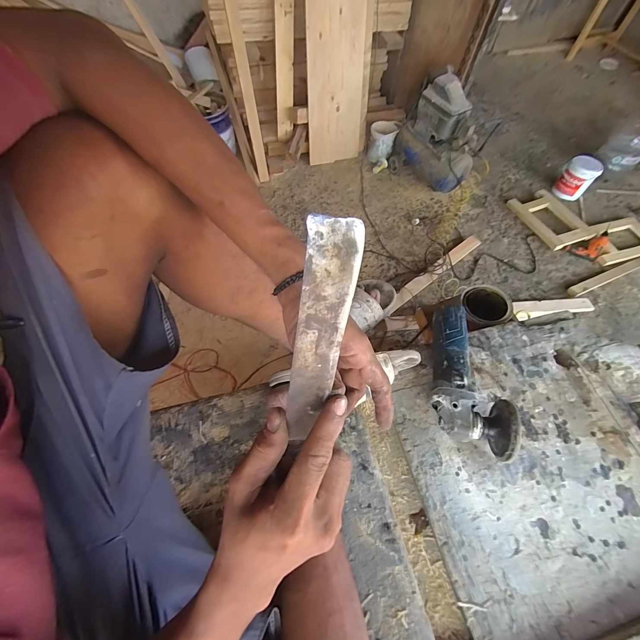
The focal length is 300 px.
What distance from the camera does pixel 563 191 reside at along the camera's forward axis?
2046 millimetres

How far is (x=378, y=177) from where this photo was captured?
2081 millimetres

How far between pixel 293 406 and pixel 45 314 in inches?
8.69

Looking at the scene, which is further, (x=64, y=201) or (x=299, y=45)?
(x=299, y=45)

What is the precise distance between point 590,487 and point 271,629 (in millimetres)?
538

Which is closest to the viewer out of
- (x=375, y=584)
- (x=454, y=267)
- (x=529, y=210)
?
(x=375, y=584)

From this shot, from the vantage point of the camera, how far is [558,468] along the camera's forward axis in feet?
1.699

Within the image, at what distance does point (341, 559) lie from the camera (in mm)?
406

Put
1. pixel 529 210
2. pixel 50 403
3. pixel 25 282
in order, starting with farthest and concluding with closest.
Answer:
1. pixel 529 210
2. pixel 50 403
3. pixel 25 282

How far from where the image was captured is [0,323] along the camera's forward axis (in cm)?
26.1

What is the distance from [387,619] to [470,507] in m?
0.197

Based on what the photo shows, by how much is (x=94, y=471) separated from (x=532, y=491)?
2.035 feet

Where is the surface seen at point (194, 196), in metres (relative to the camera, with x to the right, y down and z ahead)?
(-0.107, -0.105, 0.257)

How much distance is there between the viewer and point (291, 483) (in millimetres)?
190

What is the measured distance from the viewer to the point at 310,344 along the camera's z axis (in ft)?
0.588

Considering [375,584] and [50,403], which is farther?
[375,584]

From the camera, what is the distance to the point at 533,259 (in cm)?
175.0

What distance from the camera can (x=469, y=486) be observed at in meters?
0.497

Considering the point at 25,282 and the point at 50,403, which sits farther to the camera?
the point at 50,403

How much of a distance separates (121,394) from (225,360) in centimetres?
112.0

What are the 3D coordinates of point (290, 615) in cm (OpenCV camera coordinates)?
(-3.5, 35.1, 36.0)

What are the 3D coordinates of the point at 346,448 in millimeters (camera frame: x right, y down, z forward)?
(46, 221, 522)

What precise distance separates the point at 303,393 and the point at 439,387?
38.0 cm
